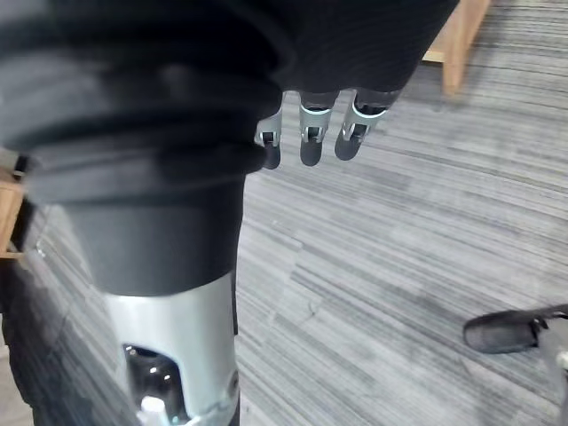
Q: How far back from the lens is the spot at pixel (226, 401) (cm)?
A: about 6.4 centimetres
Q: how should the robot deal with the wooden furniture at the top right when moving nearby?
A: steer around it, don't bump it
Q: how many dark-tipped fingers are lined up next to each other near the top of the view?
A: there are three of them.
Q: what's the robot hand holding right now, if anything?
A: nothing
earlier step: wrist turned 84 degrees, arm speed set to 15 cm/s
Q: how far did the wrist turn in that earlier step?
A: the wrist turned 84 degrees.
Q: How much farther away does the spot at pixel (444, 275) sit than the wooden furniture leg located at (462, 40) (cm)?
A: about 9.0 centimetres
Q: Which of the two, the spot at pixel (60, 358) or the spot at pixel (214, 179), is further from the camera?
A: the spot at pixel (60, 358)
